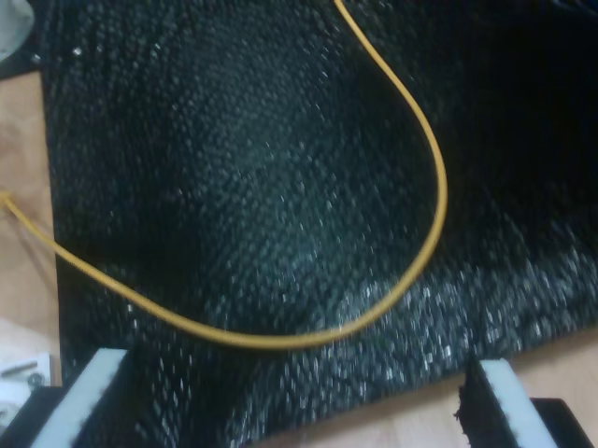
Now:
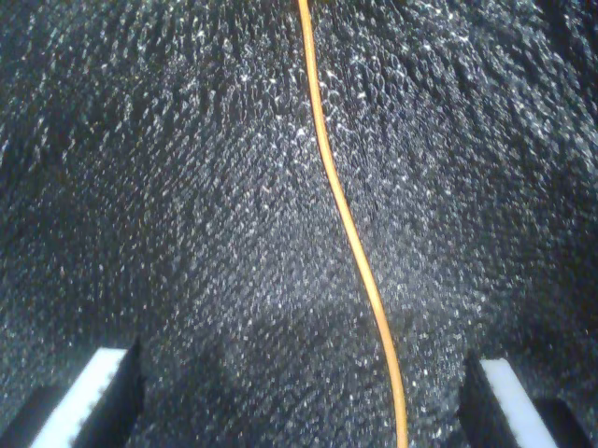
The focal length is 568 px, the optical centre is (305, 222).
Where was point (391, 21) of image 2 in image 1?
out of view
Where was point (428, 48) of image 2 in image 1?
out of view
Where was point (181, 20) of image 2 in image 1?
out of view
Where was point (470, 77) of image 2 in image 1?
out of view
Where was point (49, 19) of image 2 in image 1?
out of view
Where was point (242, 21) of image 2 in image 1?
out of view
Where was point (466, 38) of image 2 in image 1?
out of view
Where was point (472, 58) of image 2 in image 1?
out of view
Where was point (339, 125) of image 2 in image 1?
out of view
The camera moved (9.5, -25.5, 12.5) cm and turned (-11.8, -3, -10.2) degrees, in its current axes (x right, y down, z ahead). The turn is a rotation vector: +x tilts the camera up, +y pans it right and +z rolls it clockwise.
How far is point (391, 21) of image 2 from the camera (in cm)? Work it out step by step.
Match in image 1: out of view, so can't triangulate
Estimated depth ≈ 38.9 cm
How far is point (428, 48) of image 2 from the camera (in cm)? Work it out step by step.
Match in image 1: out of view, so can't triangulate
Estimated depth ≈ 38.3 cm
